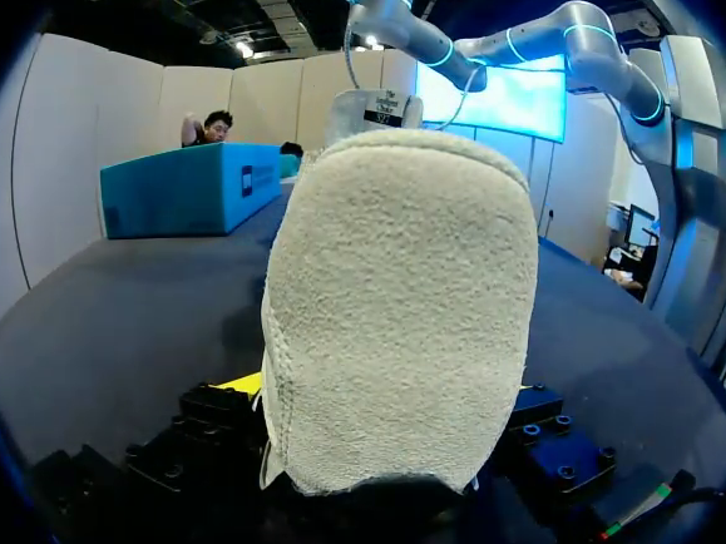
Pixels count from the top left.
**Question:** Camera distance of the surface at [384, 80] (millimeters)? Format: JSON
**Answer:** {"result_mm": 1780}

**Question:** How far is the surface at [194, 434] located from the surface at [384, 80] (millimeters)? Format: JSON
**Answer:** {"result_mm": 2384}

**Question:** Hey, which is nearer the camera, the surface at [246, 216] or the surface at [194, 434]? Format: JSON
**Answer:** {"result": "surface at [194, 434]"}

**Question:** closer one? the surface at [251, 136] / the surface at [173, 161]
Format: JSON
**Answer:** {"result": "surface at [173, 161]"}

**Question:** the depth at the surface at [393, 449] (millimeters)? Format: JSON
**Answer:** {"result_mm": 47}

